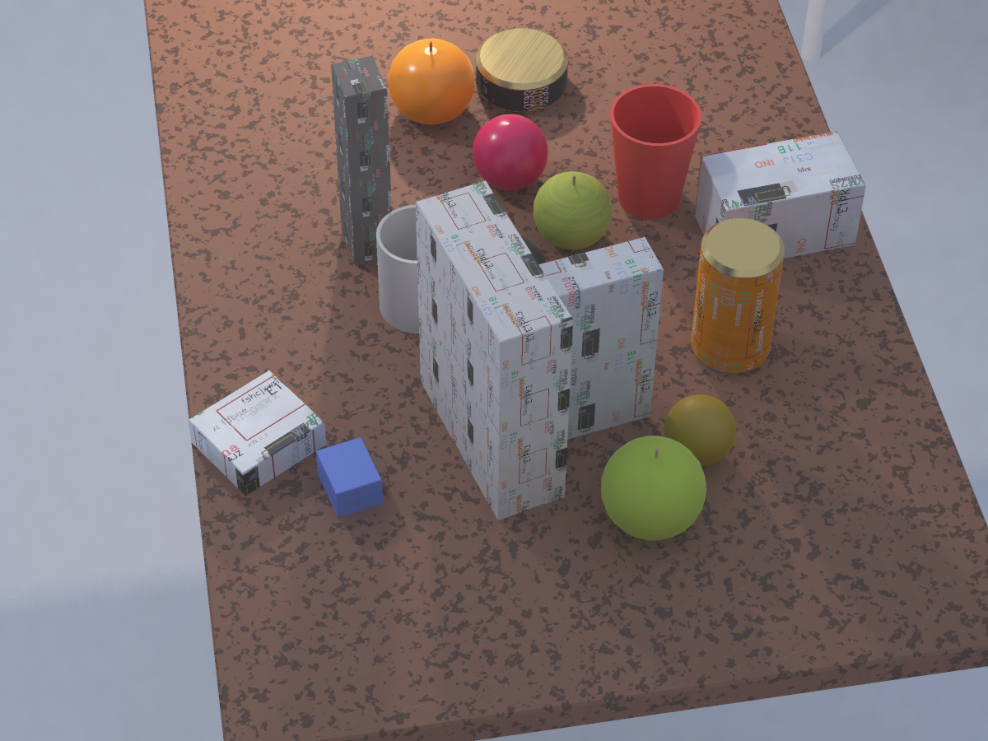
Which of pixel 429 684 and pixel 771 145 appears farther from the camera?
pixel 771 145

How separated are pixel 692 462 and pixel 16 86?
6.031ft

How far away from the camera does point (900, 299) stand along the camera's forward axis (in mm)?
2991

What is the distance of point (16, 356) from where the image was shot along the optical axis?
291.5cm

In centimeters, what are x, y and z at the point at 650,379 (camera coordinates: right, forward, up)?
(12.5, 178.0, -0.8)

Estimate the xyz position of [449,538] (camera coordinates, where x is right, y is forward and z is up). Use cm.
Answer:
(-3.4, 173.3, -13.0)

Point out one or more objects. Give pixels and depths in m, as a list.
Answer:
- block (349, 477): 1.733 m
- ball (510, 152): 1.939 m

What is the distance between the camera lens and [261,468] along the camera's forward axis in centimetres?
175.1

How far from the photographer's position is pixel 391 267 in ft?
5.98

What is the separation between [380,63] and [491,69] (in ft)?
0.39

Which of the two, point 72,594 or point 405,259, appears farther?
point 72,594

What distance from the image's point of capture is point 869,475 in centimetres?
177.7

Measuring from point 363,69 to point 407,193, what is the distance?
0.20 m

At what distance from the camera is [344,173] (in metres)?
1.87

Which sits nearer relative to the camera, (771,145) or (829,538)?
(829,538)

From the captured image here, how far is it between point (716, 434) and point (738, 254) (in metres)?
0.14

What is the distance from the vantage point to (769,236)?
70.09 inches

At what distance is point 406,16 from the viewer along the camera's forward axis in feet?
7.04
